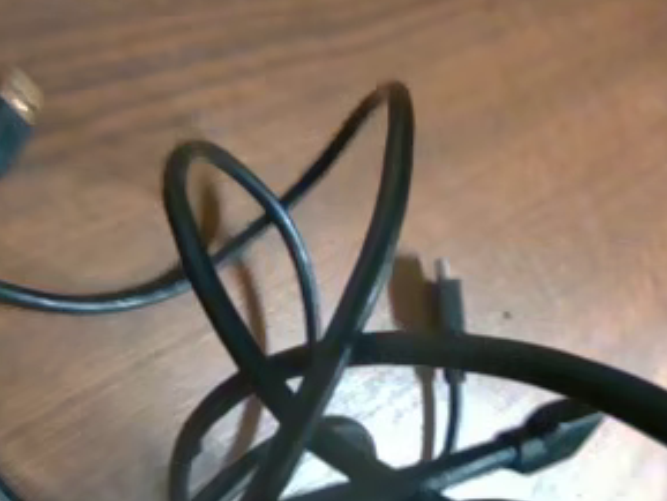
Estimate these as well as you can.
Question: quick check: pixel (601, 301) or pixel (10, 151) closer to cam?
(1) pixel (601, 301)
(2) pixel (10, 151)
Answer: (2)

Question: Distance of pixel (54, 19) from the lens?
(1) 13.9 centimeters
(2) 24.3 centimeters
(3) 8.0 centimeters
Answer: (2)

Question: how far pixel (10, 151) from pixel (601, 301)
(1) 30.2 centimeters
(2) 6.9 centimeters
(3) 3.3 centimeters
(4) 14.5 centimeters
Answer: (1)

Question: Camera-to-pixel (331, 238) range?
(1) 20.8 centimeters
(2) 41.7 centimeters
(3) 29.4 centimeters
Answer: (3)

